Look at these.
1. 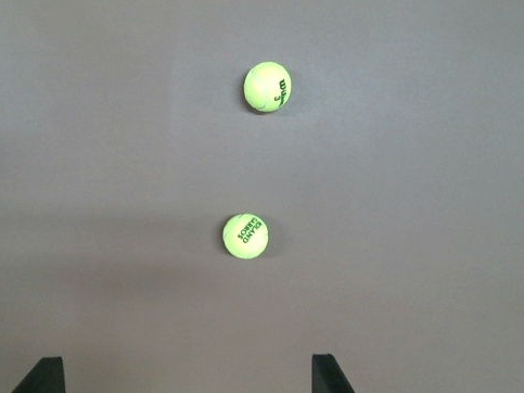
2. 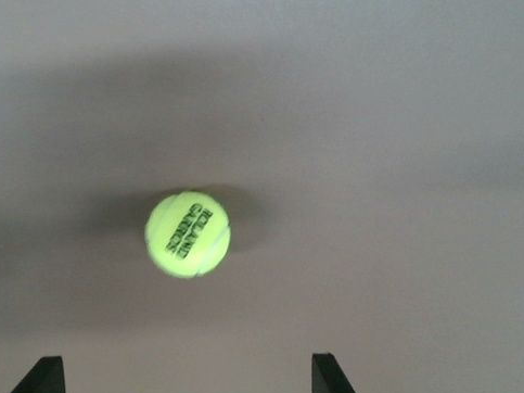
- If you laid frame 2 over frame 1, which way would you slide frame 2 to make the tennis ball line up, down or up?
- up
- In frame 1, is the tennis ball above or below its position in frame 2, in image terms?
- above
